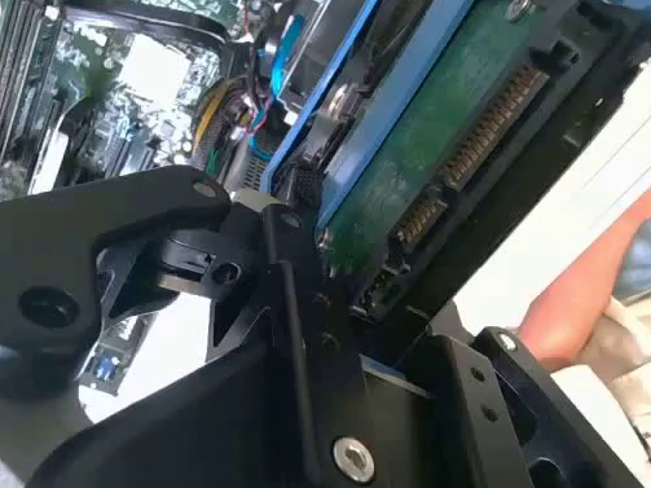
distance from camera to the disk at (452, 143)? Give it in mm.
99 mm
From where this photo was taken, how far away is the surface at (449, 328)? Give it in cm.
11.8 cm
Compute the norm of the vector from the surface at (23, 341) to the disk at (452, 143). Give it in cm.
7.8 cm
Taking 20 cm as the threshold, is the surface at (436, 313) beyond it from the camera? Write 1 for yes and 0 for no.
0
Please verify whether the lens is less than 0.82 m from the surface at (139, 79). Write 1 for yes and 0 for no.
1
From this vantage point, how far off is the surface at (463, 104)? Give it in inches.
3.9 in
